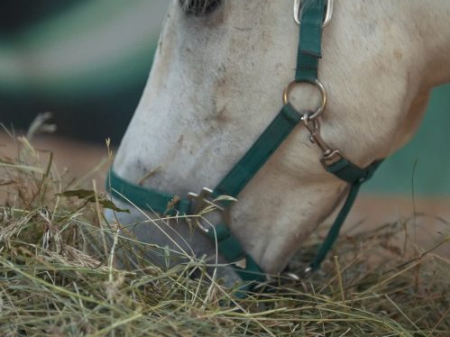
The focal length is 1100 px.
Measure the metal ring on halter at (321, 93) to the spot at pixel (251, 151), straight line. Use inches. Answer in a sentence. distance from the metal ring on halter at (321, 93) to the spot at pixel (251, 151) is roughly 3.9 inches
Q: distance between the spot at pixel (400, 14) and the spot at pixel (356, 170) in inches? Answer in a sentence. Measured point to point, the spot at pixel (400, 14) and the spot at pixel (356, 170) are 7.0 inches apart.
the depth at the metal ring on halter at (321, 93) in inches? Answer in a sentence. The metal ring on halter at (321, 93) has a depth from the camera of 45.6 inches.
